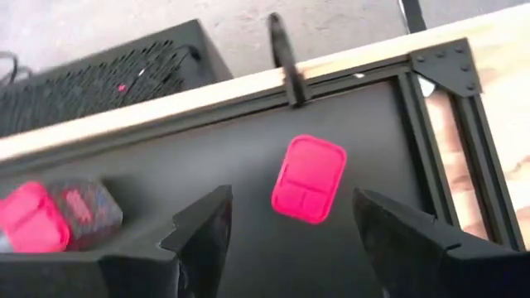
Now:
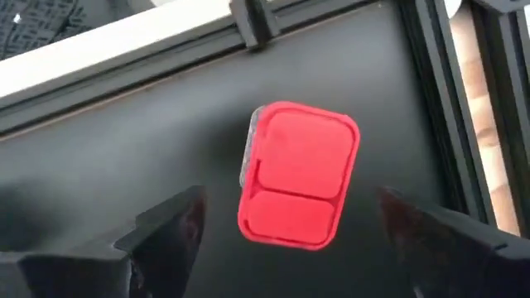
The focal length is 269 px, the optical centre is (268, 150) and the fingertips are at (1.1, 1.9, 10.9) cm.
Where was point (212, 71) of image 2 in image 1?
[266, 117]
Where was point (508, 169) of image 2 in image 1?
[481, 210]
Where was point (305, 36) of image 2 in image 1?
[329, 102]
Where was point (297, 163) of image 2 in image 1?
[307, 169]
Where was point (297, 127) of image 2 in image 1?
[309, 149]
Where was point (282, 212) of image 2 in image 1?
[297, 196]
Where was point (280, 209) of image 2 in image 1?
[296, 194]
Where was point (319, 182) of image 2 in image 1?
[319, 181]
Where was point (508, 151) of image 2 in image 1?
[481, 196]
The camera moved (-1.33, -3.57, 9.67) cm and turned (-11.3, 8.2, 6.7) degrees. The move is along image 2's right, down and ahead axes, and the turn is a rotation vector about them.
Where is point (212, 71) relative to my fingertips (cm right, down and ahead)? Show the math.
In image 1: (266, 117)
Lens distortion: small
Without the rotation = (266, 117) rotated by (11.3, -8.2, -6.7) degrees = (219, 63)
Shift in y = 63 - 71 = -8 px, too small to triangulate
Estimated depth ≈ 19.7 cm
Right of the camera = (x - centre x) * depth / focal length = (212 - 268) * 19.7 / 269 = -4.1 cm
Down from the camera = (y - centre y) * depth / focal length = (71 - 150) * 19.7 / 269 = -5.8 cm
Offset = (right, down, depth) - fingertips = (-4.1, -5.8, 19.7) - (1.1, 1.9, 10.9) = (-5.2, -7.7, 8.8) cm
Between the fingers? no
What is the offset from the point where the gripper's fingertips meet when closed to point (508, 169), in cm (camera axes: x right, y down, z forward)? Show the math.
In image 1: (481, 210)
Lens distortion: small
Without the rotation = (481, 210) rotated by (11.3, -8.2, -6.7) degrees = (424, 133)
Shift in x = 424 - 508 = -84 px
Pixels from centre = 424 - 268 = 156 px
Depth = (focal length * move right - pixels from centre * move ahead) / shift = (269 * (-1.33) - 156 * 9.67) / (-84) = (-357.77 - 1508.52) / (-84) = -1866.29 / (-84) = 22.2 cm
Right of the camera ≈ 20.0 cm
Down from the camera ≈ 1.5 cm
Offset = (right, down, depth) - fingertips = (20.0, 1.5, 22.2) - (1.1, 1.9, 10.9) = (18.9, -0.4, 11.3) cm
Between the fingers? no
